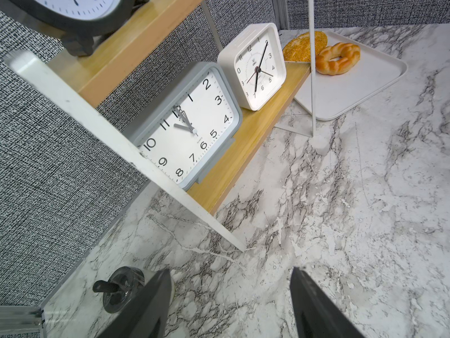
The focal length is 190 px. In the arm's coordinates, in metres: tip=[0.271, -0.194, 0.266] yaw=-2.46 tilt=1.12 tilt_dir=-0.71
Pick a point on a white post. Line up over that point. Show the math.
White post: at (22, 61)
Spot straight below the gripper: (287, 303)
Gap right in the image ≈ -0.063 m
Gap up in the image ≈ 0.074 m
Image right, in the arm's axes = (cos(yaw), sin(yaw)) = (cos(-2.46), sin(-2.46)) = (-0.777, -0.630)
Image up, in the arm's axes = (-sin(yaw), cos(yaw)) = (0.630, -0.777)
Move = gap right × image right + gap up × image up = -0.063 × (-0.777, -0.630) + 0.074 × (0.630, -0.777) = (0.096, -0.018) m
Target = tip + move = (0.271, -0.194) + (0.096, -0.018) = (0.367, -0.212) m
Distance to move = √(0.096² + (-0.018)²) = 0.098 m
Lined up before moving (within 0.02 m)? 0.098 ≥ 0.02, so no
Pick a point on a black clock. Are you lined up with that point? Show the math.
Black clock: at (77, 21)
Spot straight below the gripper: (287, 303)
Gap right in the image ≈ -0.083 m
Gap up in the image ≈ 0.152 m
Image right, in the arm's axes = (cos(yaw), sin(yaw)) = (cos(-2.46), sin(-2.46)) = (-0.777, -0.630)
Image up, in the arm's axes = (-sin(yaw), cos(yaw)) = (0.630, -0.777)
Move = gap right × image right + gap up × image up = -0.083 × (-0.777, -0.630) + 0.152 × (0.630, -0.777) = (0.160, -0.066) m
Target = tip + move = (0.271, -0.194) + (0.160, -0.066) = (0.431, -0.260) m
Distance to move = √(0.160² + (-0.066)²) = 0.173 m
Lined up (within 0.02 m)? 0.173 ≥ 0.02, so no
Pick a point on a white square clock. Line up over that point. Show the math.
White square clock: at (251, 60)
Spot straight below the gripper: (287, 303)
Gap right in the image ≈ 0.026 m, ignoring height (the point only appears left of the landing spot because of the viewpoint)
Gap up in the image ≈ 0.253 m
Image right, in the arm's axes = (cos(yaw), sin(yaw)) = (cos(-2.46), sin(-2.46)) = (-0.777, -0.630)
Image up, in the arm's axes = (-sin(yaw), cos(yaw)) = (0.630, -0.777)
Move = gap right × image right + gap up × image up = 0.026 × (-0.777, -0.630) + 0.253 × (0.630, -0.777) = (0.139, -0.213) m
Target = tip + move = (0.271, -0.194) + (0.139, -0.213) = (0.410, -0.407) m
Distance to move = √(0.139² + (-0.213)²) = 0.254 m
Lined up before moving (within 0.02 m)? 0.254 ≥ 0.02, so no
